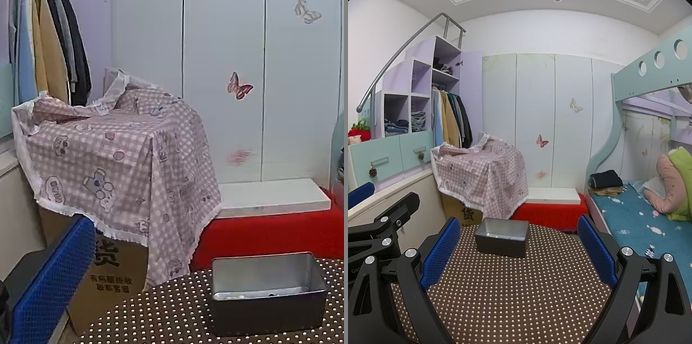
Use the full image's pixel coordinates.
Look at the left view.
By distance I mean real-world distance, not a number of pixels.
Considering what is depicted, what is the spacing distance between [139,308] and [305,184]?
54.57 inches

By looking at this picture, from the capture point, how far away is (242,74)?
1.61 meters

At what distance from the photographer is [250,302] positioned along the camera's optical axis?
388mm

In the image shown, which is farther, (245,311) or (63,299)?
(245,311)

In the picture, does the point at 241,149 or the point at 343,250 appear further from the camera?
the point at 241,149

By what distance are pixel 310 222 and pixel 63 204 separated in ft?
3.39

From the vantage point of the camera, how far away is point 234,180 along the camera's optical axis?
178.9cm

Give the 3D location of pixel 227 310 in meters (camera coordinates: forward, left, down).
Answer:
(0.395, -0.062, 0.170)

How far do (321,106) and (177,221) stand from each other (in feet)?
3.35

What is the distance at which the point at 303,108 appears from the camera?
163.2 centimetres

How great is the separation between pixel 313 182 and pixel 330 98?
445 millimetres

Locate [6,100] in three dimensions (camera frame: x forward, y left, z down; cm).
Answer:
(107.9, 58.3, -22.1)

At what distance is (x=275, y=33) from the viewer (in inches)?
60.08

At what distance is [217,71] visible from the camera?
1.62 metres

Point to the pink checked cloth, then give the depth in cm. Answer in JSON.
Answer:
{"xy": [123, 160], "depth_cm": 96.8}

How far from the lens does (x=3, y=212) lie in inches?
36.37

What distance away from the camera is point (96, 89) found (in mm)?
1609

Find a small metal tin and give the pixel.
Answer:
[268, 291]

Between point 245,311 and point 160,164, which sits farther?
point 160,164
